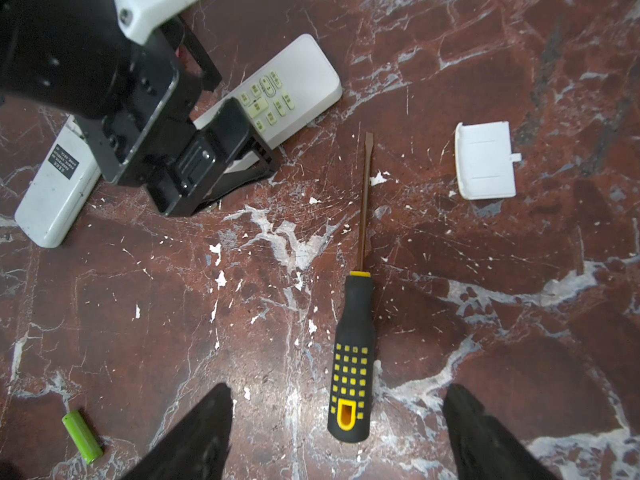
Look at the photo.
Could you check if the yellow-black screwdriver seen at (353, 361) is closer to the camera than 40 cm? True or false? true
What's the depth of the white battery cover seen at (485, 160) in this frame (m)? Approximately 0.175 m.
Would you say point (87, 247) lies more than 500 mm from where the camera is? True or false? false
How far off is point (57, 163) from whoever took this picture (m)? Estimated at 0.264 m.
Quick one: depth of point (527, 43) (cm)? Looks like 18.0 cm.
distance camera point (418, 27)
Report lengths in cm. It's roughly 20.3 cm from the lens.
